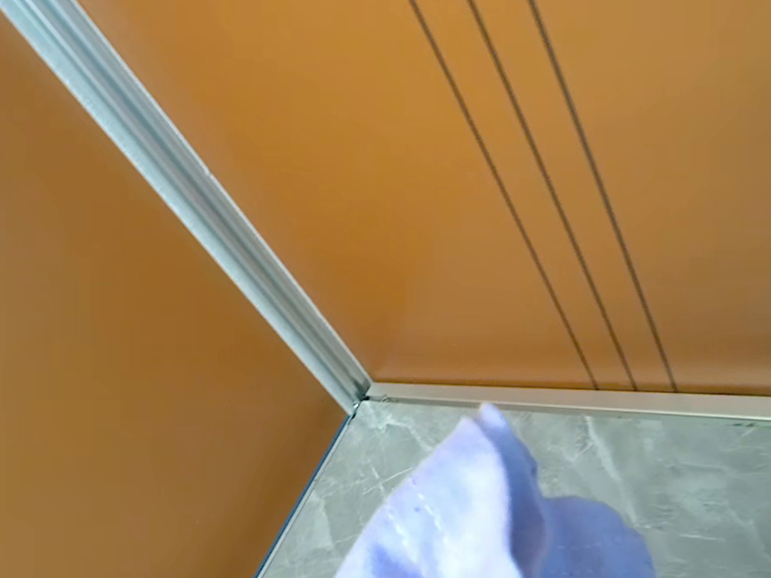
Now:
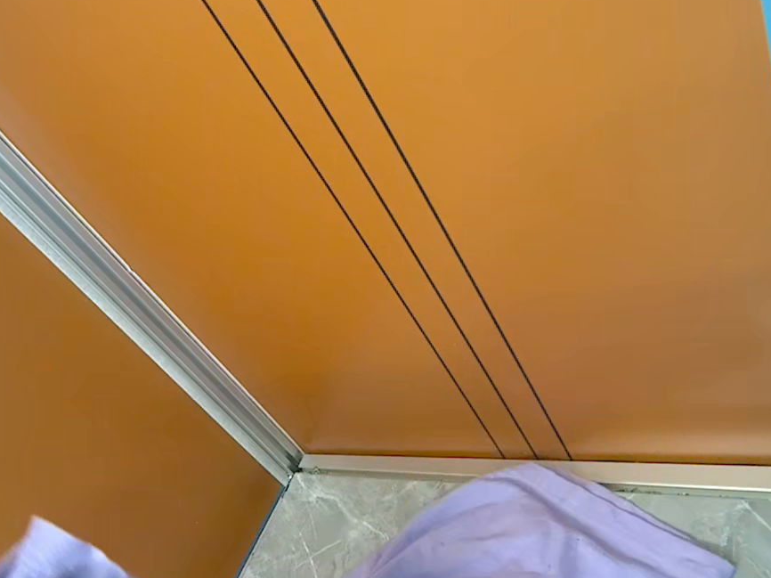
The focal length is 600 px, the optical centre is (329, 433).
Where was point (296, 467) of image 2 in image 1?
[363, 395]
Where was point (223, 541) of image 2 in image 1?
[288, 466]
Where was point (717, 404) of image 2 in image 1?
out of view
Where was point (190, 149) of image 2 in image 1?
[291, 25]
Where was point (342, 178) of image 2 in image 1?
[462, 54]
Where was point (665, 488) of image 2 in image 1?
out of view
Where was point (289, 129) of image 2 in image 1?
out of view
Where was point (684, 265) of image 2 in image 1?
out of view
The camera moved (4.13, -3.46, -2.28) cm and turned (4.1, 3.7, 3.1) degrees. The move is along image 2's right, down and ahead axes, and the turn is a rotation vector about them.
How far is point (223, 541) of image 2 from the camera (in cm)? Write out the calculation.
Same point in image 1: (288, 466)
Lens distortion: small
Corrected for the turn = (288, 466) rotated by (-4.1, -3.7, -3.1) degrees = (251, 513)
Parallax in x = 251 − 223 = 28 px
Pixels from centre = 251 − 329 = -78 px
Depth = (focal length × move right − pixels from centre × move ahead) ÷ parallax = (600 × 4.13 − (-78) × (-2.28)) ÷ 28 = (2478 − 177.84) ÷ 28 = 2300.16 ÷ 28 = 82.1 cm
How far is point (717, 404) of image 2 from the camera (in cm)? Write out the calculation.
Same point in image 1: out of view, so can't triangulate
Depth ≈ 45.3 cm
